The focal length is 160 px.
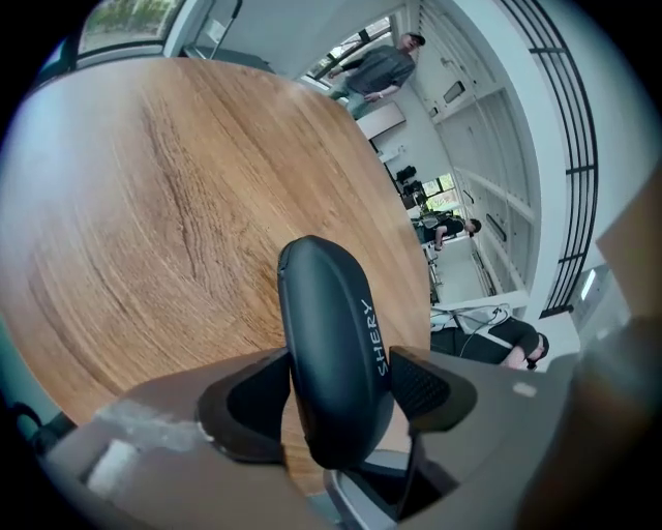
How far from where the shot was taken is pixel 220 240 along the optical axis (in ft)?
0.349

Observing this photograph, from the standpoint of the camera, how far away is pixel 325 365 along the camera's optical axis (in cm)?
7.9

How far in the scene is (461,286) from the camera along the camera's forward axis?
11.122 feet

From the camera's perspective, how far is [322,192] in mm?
219

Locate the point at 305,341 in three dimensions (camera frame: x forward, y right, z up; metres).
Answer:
(0.083, -0.017, -0.041)

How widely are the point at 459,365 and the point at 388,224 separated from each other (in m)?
0.414

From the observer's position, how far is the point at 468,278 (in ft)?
10.945

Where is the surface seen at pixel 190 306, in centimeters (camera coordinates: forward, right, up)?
(8.2, -9.7, -2.6)

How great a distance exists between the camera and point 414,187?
3803 millimetres

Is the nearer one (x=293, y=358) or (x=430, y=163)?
(x=293, y=358)

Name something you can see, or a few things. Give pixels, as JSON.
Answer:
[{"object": "glasses case", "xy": [322, 311]}]

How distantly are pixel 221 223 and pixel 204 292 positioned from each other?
0.057 m

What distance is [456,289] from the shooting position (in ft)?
11.299

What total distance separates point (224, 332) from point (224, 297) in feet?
0.085

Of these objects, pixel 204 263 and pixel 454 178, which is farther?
pixel 454 178

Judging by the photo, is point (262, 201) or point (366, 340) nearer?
point (366, 340)

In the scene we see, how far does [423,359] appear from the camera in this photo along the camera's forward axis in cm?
7.2

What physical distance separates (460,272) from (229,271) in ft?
15.691
